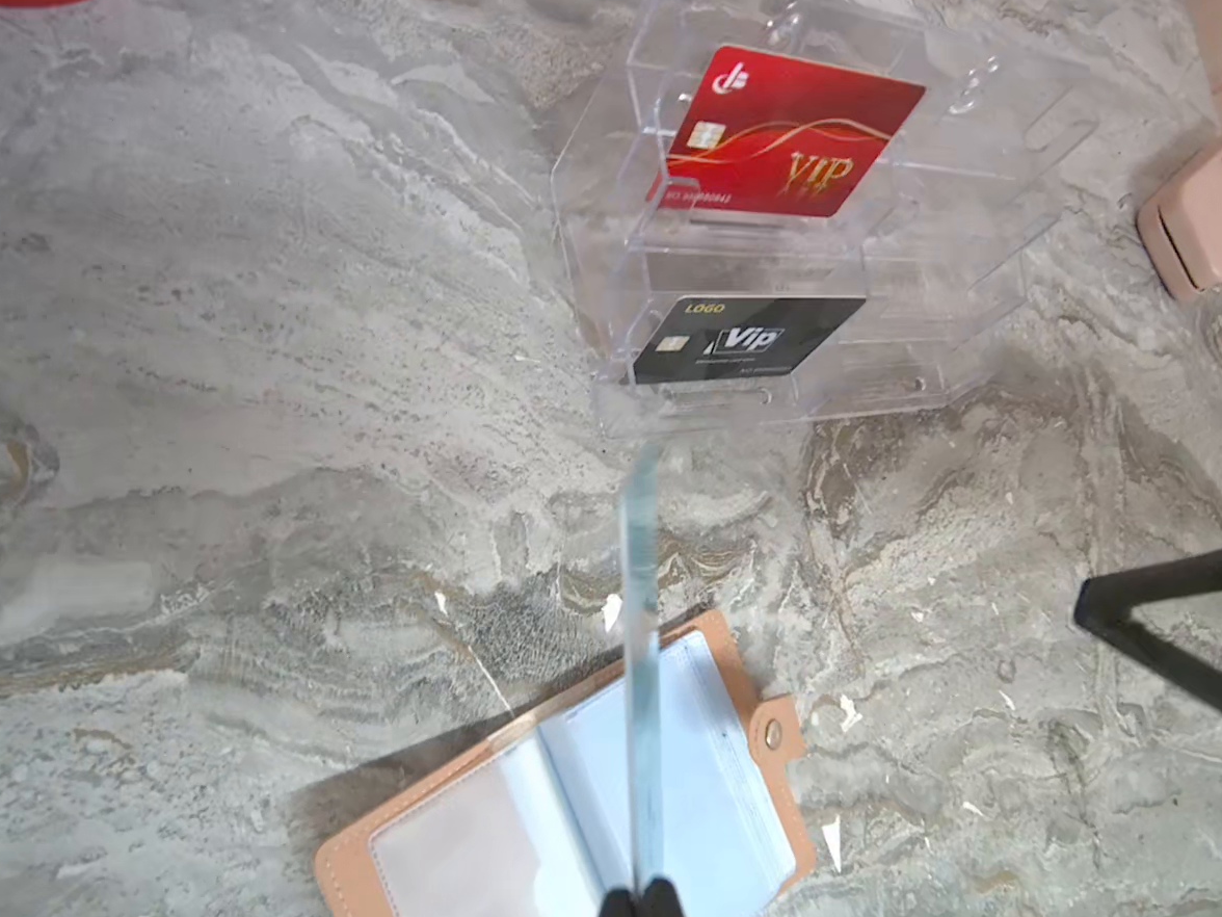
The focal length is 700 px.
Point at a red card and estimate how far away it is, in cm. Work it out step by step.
Position in the image: (786, 127)
Opposite edges: (777, 213), (808, 61)
Apparent size = √((808 - 777)² + (213 - 61)²) = 155 px
True size ≈ 5.2 cm
Distance from the camera = focal length × true size / apparent size = 700 × 5.2 / 155 = 23.5 cm
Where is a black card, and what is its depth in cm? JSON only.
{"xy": [716, 339], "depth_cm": 25.9}
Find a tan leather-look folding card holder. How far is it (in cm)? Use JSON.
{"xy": [349, 872], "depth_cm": 19.1}
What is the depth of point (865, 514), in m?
0.320
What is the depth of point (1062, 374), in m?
0.406
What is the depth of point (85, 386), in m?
0.197
